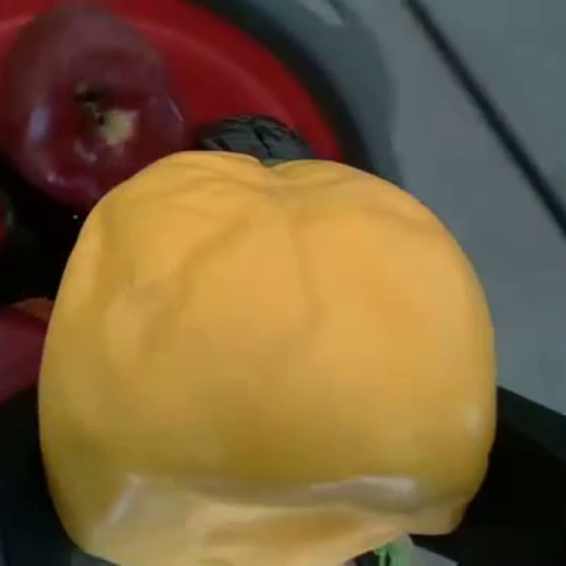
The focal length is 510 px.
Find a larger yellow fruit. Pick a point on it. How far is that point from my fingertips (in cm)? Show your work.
Where the fingertips would meet: at (260, 374), depth ≈ 10.9 cm
Larger yellow fruit: at (268, 384), depth ≈ 6.9 cm
Forward = object depth − fingertip depth = 6.9 − 10.9 = -4.0 cm
Right of the fingertips ≈ -0.3 cm
Down from the fingertips ≈ -0.5 cm
Total distance = √(forward² + right² + down²) = √((-4.0)² + (-0.3)² + (-0.5)²) = 4.0 cm
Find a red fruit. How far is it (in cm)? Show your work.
Location: (90, 123)
Opposite edges: (5, 150), (156, 54)
Apparent span = √((156 − 5)² + (150 − 54)²) = 179 px
Real span ≈ 4.9 cm
Depth = focal length × real span / apparent span = 510 × 4.9 / 179 = 14.0 cm
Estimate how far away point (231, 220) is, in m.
0.081
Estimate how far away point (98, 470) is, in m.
0.069
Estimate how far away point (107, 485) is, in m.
0.069
